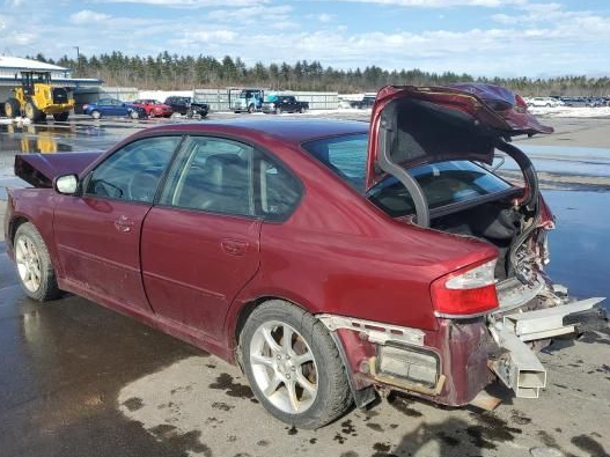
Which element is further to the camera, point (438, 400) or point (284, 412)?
point (284, 412)

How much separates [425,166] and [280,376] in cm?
145

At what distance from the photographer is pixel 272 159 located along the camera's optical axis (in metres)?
3.23

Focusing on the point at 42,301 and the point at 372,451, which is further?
the point at 42,301

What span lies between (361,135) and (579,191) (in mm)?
7625

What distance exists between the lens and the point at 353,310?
276 cm

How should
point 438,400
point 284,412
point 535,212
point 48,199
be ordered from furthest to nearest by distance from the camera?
point 48,199 > point 535,212 > point 284,412 > point 438,400

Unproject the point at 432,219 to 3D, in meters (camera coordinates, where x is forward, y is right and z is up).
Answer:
(3.19, 0.68, 0.05)

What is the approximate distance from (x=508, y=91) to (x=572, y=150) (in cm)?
1571

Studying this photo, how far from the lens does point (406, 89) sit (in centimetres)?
290

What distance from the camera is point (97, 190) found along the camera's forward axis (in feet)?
13.9

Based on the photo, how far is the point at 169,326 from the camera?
3700 millimetres

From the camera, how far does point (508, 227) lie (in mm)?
3843

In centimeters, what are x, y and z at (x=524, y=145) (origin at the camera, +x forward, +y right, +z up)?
(1978, 726, 275)

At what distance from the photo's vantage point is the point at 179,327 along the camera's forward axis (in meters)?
3.63

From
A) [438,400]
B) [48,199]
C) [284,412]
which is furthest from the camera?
[48,199]

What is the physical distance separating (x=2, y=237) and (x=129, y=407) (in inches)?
182

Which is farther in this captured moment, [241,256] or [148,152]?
[148,152]

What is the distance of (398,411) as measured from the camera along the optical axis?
3.28m

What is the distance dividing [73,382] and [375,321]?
6.67 ft

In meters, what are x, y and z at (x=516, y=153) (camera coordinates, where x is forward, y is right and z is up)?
(3.91, 1.38, 0.49)

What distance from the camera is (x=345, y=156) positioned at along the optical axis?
3352mm

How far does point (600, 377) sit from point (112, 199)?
331cm
